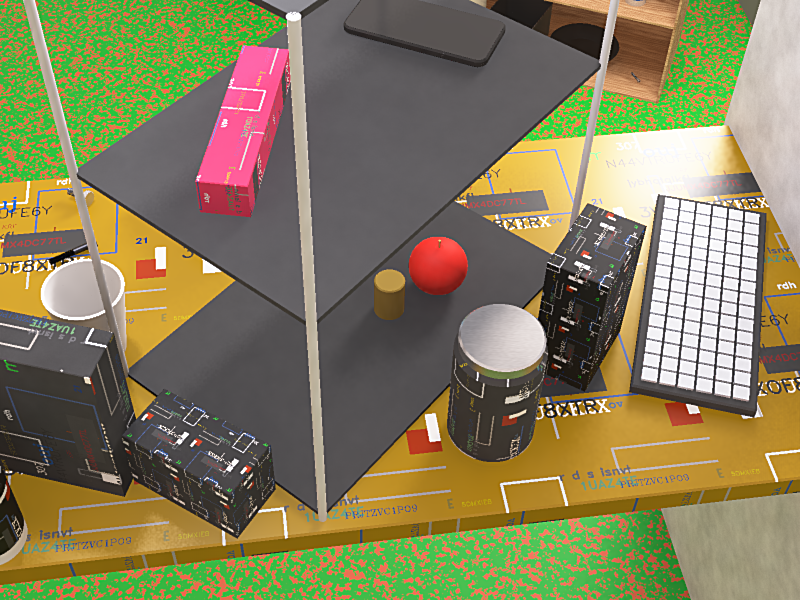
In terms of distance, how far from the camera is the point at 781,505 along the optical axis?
146.0cm

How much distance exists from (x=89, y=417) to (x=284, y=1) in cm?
48.7

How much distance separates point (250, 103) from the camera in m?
1.018

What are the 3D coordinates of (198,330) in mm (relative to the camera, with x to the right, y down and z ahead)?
(-219, 33, 1261)

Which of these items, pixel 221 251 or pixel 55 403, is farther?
pixel 55 403

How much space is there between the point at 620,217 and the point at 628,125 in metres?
1.487

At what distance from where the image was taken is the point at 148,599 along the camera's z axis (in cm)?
181.4

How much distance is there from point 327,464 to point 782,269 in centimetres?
58.6

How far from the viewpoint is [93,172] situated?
100.9 centimetres

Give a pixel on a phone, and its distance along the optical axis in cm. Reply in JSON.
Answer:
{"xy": [427, 29], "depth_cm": 114.1}

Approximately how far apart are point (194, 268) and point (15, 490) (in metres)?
0.328

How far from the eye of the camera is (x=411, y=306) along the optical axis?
4.233 ft

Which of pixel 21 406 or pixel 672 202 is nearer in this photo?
pixel 21 406

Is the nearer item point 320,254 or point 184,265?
point 320,254

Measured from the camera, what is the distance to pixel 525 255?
1345 millimetres

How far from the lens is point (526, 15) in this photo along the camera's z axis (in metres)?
2.805

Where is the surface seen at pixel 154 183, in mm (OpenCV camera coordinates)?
(-212, -100, 1001)

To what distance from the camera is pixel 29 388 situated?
40.19 inches
